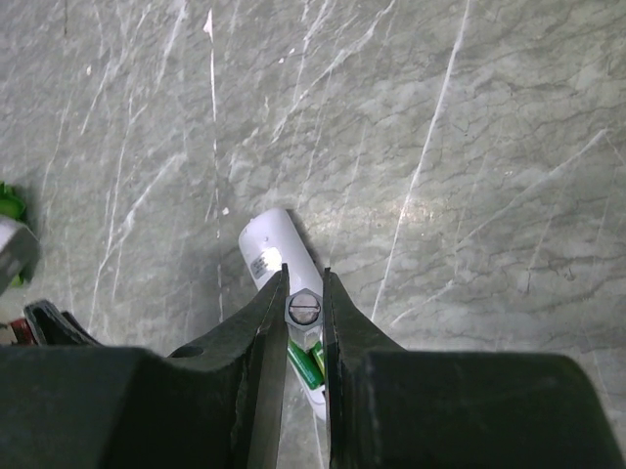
Pixel x=412, y=137 further away than pixel x=148, y=294? Answer: nope
Say how far pixel x=416, y=87 is from pixel x=331, y=246. Say it as you would aloud. Answer: four inches
As seen in the photo, which lies farther from the camera: pixel x=199, y=344 or pixel x=551, y=17? Answer: pixel x=551, y=17
Please tell me the depth of pixel x=416, y=87 as seen from the camera. Say it as you would aloud. Answer: nine inches
What's the spatial distance between pixel x=148, y=294 and pixel x=551, y=17? Say it as you would aloud. Answer: fourteen inches
Measure the straight-line distance from pixel x=199, y=344 to pixel x=412, y=137. Say it as you would aloud. Answer: eight inches
